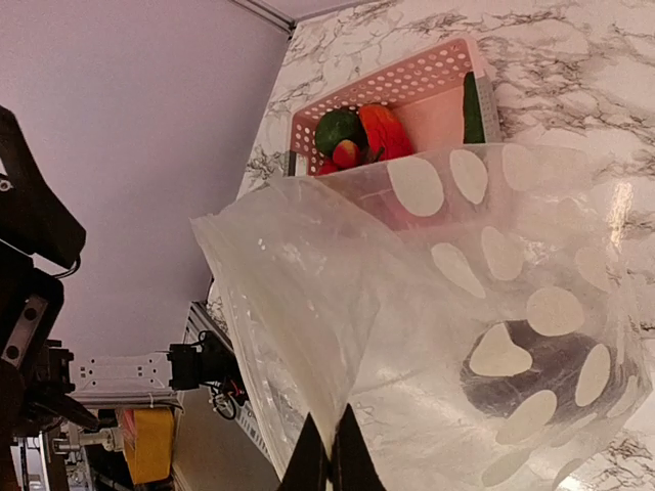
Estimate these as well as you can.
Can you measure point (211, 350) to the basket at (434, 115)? 614 mm
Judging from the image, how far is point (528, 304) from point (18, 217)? 307 mm
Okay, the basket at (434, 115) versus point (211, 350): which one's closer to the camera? The basket at (434, 115)
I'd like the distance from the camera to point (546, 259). 228 mm
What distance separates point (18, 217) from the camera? 106 mm
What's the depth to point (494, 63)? 361 mm
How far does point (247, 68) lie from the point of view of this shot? 752 mm
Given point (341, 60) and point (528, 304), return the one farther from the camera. Point (341, 60)
